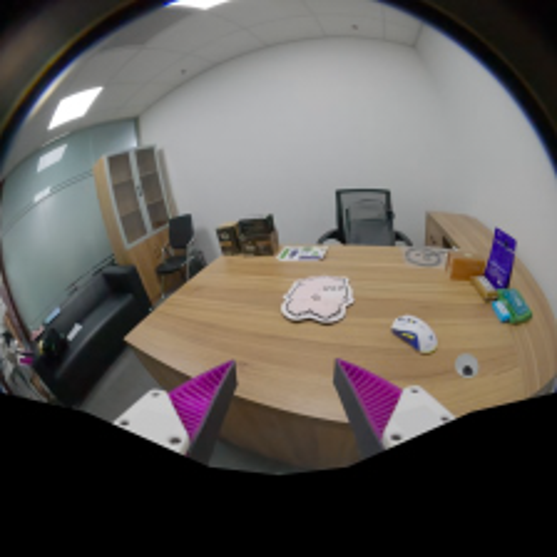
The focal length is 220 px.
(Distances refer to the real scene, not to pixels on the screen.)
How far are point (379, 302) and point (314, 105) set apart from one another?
1817 mm

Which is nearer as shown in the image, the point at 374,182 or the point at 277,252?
the point at 277,252

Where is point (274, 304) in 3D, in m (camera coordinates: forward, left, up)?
(0.619, 0.012, -0.076)

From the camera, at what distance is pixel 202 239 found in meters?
2.608

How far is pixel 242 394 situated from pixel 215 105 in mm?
2519

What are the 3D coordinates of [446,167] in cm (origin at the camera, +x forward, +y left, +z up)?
(126.2, -146.7, 96.4)

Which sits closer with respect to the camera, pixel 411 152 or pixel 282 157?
pixel 411 152

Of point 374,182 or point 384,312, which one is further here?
point 374,182

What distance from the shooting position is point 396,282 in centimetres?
60.1

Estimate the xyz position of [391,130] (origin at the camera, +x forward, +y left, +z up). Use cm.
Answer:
(132.1, -95.2, 124.4)

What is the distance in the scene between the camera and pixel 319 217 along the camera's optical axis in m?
1.977

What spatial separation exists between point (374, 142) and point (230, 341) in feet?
6.077

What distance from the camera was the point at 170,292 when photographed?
243.2cm

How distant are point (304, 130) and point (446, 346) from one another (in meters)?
1.928

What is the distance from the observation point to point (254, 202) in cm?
213.3

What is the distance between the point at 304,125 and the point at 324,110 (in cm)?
24.0

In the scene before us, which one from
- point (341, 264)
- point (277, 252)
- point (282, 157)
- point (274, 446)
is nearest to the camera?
point (274, 446)

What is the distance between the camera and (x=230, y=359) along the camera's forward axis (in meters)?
0.454

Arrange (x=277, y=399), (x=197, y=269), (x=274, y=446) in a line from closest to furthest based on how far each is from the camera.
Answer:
(x=277, y=399) → (x=274, y=446) → (x=197, y=269)

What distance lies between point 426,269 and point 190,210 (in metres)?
2.573

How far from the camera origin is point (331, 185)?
1.786 m

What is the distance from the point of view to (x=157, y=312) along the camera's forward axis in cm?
68.0

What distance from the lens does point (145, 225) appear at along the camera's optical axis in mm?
2086
